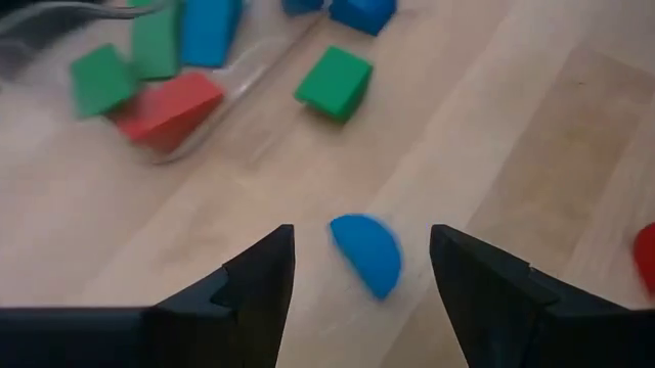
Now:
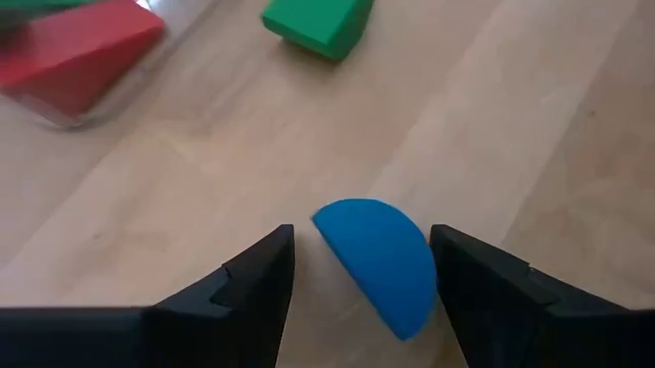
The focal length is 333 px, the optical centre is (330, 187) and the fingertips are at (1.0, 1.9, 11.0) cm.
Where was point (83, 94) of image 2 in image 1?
[171, 140]
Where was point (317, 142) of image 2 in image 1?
[330, 176]
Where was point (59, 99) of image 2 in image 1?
[158, 144]
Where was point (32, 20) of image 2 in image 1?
[144, 89]
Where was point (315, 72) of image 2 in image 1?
[329, 128]
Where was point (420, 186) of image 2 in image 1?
[401, 205]
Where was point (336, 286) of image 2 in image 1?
[342, 273]
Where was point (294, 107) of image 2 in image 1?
[314, 153]
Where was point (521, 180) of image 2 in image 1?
[470, 203]
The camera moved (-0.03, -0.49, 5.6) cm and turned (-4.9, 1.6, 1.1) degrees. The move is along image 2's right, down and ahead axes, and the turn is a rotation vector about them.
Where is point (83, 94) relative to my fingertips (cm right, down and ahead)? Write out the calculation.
Same point in image 1: (171, 140)
Lens distortion: small
Without the rotation = (171, 140) rotated by (4.9, -1.6, -1.1) degrees = (156, 113)
Disparity in x = 156 - 83 = 73 px
Pixels from centre = 156 - 330 = -174 px
Depth = (focal length * move right - pixels from centre * move ahead) / disparity = (333 * (-0.03) - (-174) * 5.6) / 73 = (-9.99 - (-974.4)) / 73 = 964.41 / 73 = 13.2 cm
Right of the camera ≈ -9.9 cm
Down from the camera ≈ -3.8 cm
Offset = (right, down, depth) - fingertips = (-9.9, -3.8, 13.2) - (1.0, 1.9, 11.0) = (-10.9, -5.7, 2.2) cm
Is that point where the fingertips would close? no
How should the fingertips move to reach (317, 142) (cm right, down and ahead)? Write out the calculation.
Same point in image 1: (330, 176)
Lens distortion: small
Without the rotation = (330, 176) rotated by (4.9, -1.6, -1.1) degrees = (320, 147)
Disparity in y = 147 - 142 = 5 px, too small to triangulate
Estimated depth ≈ 12.5 cm
Right of the camera = (x - centre x) * depth / focal length = (317 - 330) * 12.5 / 333 = -0.5 cm
Down from the camera = (y - centre y) * depth / focal length = (142 - 187) * 12.5 / 333 = -1.7 cm
Offset = (right, down, depth) - fingertips = (-0.5, -1.7, 12.5) - (1.0, 1.9, 11.0) = (-1.5, -3.6, 1.5) cm
Is that point where the fingertips would close? no
